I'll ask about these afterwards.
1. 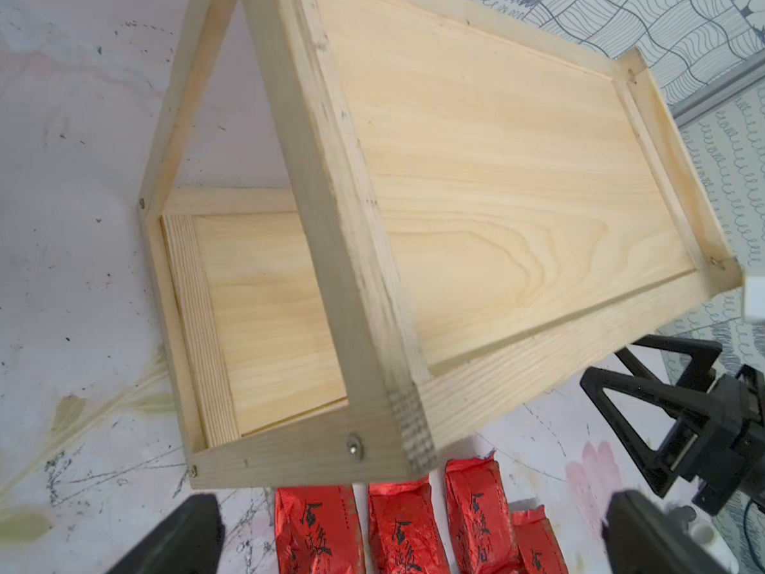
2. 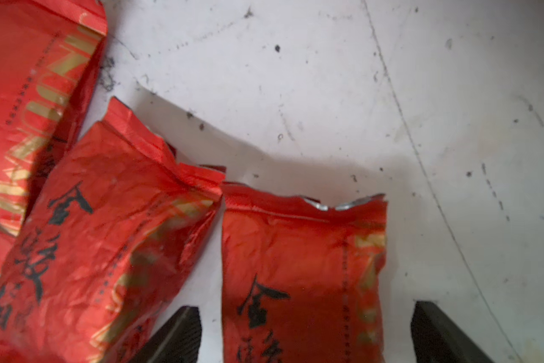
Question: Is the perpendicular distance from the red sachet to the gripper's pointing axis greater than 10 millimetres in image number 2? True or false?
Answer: true

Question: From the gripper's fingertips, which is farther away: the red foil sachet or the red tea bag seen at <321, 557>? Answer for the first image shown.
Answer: the red foil sachet

